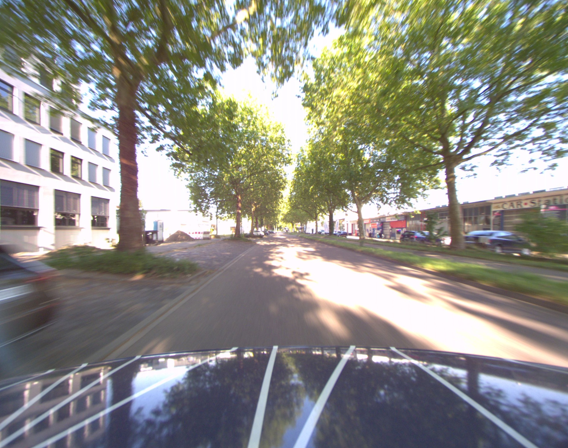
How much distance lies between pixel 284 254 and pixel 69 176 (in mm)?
20438

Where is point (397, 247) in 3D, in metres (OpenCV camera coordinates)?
(7.51, 1.60, 15.46)

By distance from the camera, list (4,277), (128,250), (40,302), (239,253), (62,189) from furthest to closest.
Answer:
(62,189)
(239,253)
(128,250)
(40,302)
(4,277)

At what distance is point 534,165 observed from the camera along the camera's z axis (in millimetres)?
14186

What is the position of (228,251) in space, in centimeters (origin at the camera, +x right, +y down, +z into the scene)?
(-407, 205, 1635)

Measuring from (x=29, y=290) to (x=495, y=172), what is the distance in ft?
67.2

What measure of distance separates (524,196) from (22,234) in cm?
4336

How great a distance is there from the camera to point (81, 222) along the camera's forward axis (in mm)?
20256

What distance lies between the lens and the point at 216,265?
10.4m

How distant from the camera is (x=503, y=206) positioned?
25913 mm

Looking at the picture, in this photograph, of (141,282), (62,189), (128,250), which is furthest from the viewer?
(62,189)

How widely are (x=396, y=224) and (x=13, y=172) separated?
53218 millimetres

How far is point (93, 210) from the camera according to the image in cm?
2179

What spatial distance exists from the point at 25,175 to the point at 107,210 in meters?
8.18

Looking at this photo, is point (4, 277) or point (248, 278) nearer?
point (4, 277)

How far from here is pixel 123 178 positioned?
22.7ft

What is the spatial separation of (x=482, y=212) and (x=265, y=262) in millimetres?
32140

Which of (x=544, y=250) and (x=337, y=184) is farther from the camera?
(x=337, y=184)

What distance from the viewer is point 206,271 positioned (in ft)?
29.1

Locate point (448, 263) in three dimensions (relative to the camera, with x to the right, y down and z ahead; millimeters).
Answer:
(5798, 1407, 8252)

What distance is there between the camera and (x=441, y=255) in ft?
36.2

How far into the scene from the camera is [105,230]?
2320 cm
